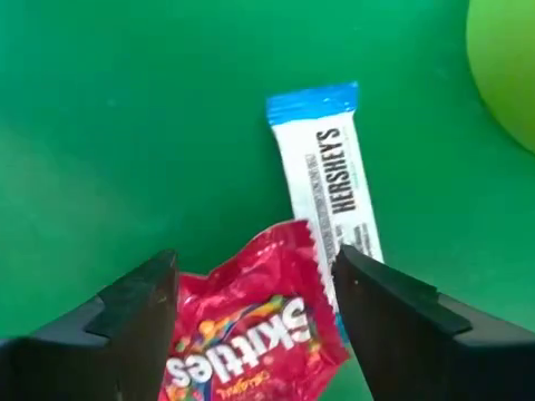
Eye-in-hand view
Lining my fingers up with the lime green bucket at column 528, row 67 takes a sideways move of 9.0 centimeters right.
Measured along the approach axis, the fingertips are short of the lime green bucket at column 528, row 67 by 3.2 centimeters.
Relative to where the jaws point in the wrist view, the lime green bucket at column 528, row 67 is 5.5 centimeters up.
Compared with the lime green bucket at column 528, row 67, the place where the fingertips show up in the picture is lower.
